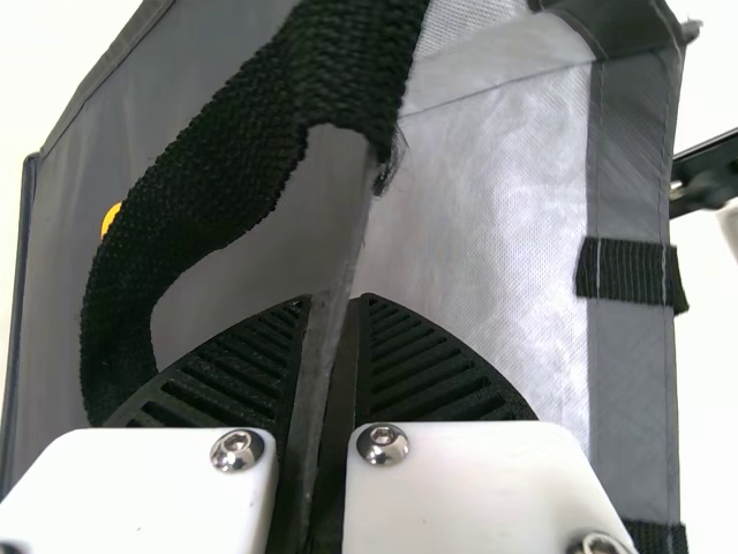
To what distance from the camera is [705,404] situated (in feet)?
1.176

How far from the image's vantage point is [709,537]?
39.9cm

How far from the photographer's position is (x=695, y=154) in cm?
28.9

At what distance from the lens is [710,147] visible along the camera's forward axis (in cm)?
28.4

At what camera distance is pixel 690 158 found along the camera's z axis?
0.291 m

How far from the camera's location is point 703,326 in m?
0.467

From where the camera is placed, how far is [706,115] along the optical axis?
1.266 feet

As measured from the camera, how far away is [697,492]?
39.2 centimetres
